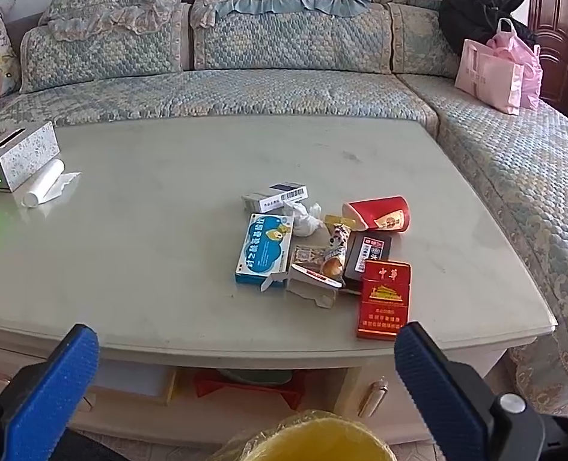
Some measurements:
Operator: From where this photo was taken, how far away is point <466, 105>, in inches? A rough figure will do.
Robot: 51 inches
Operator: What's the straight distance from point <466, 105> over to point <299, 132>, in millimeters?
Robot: 871 millimeters
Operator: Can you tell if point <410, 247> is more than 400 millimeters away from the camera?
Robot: yes
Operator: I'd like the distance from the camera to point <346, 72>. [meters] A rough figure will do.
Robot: 1.57 meters
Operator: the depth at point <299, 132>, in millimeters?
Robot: 844 millimeters
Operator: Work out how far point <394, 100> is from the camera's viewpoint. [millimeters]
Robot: 1255 millimeters
